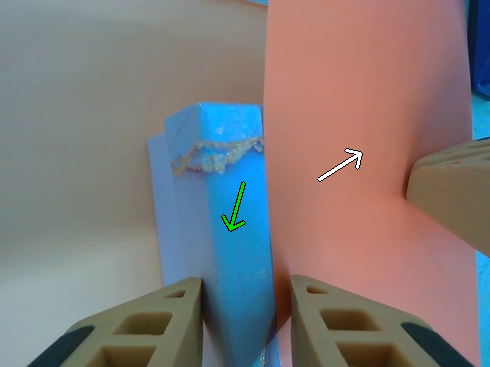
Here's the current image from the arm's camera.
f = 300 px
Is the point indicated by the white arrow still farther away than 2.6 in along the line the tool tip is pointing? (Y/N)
N.

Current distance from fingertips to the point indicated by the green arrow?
Roughly 1.2 in.

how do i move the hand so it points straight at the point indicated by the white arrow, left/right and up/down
Roughly 1.6 in right and 1.4 in up.

